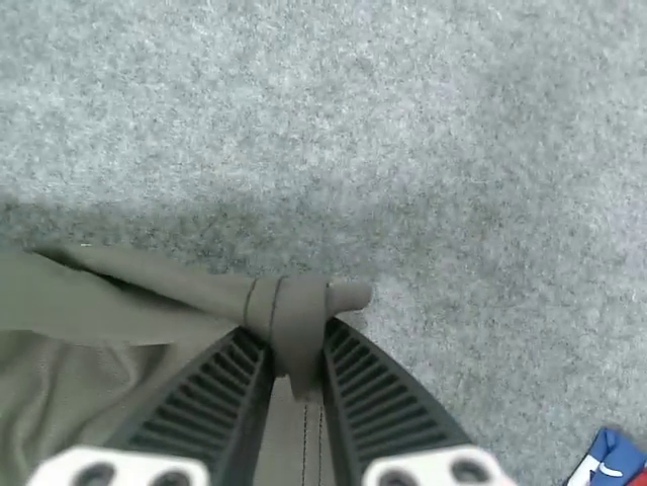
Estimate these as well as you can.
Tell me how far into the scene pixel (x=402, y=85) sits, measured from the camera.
In this image, the depth of pixel (x=402, y=85) is roughly 228 millimetres.
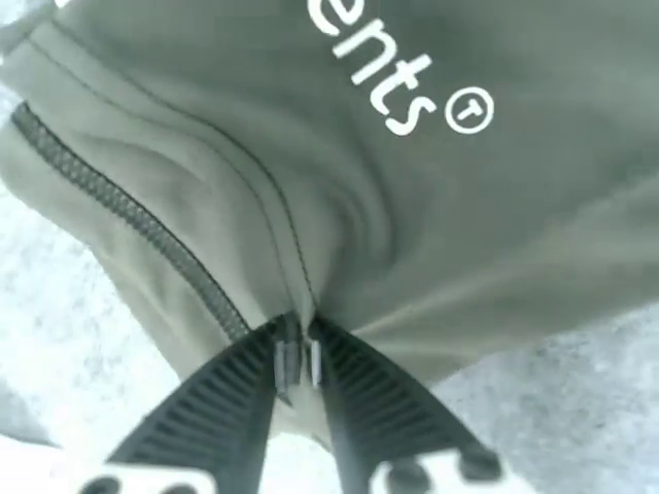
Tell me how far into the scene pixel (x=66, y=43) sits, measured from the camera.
In this image, the depth of pixel (x=66, y=43) is roughly 129 millimetres.
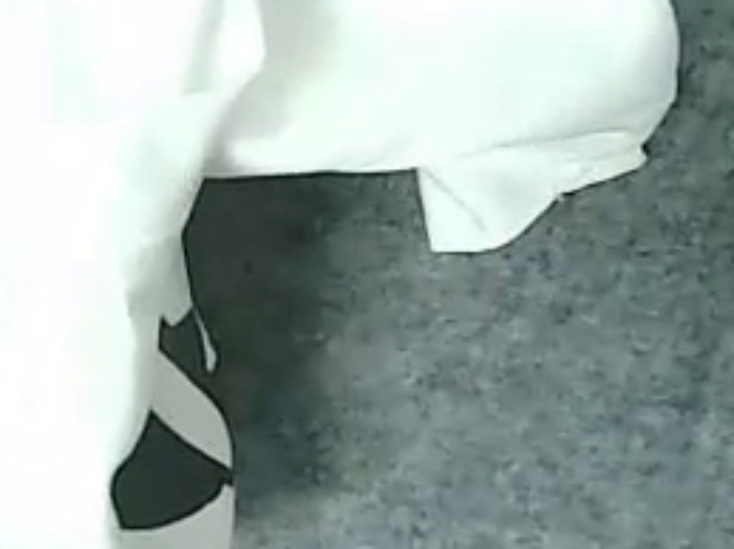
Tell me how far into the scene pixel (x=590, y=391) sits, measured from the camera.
In this image, the depth of pixel (x=590, y=391) is roughly 238 millimetres.
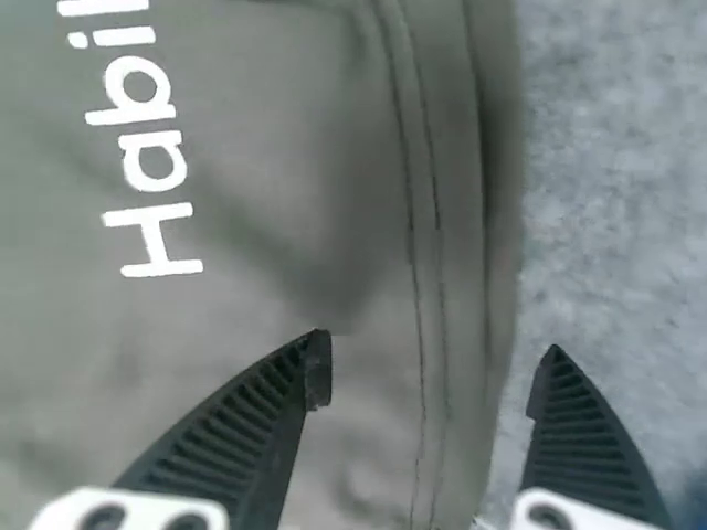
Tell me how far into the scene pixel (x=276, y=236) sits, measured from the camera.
In this image, the depth of pixel (x=276, y=236) is roughly 123 millimetres.
